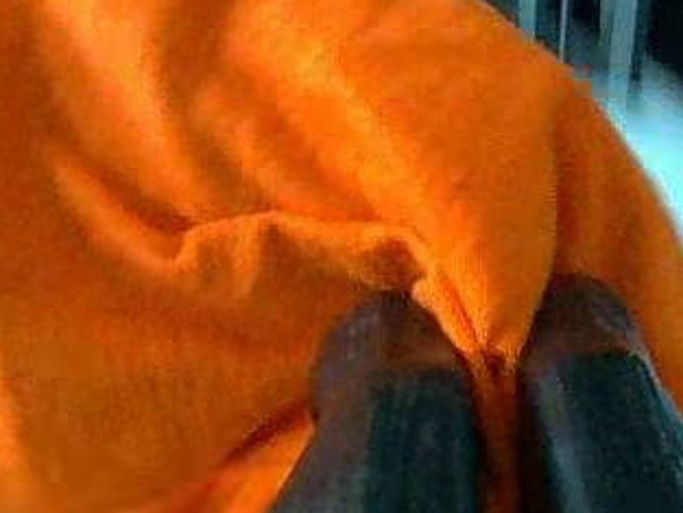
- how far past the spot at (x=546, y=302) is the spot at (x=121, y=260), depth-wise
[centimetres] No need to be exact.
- 3 centimeters
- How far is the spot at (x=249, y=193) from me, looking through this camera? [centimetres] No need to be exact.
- 10 centimeters
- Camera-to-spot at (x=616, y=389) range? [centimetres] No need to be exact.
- 7 centimeters
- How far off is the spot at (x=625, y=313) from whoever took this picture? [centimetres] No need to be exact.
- 8 centimeters
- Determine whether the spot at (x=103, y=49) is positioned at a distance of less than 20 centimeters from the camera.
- Yes
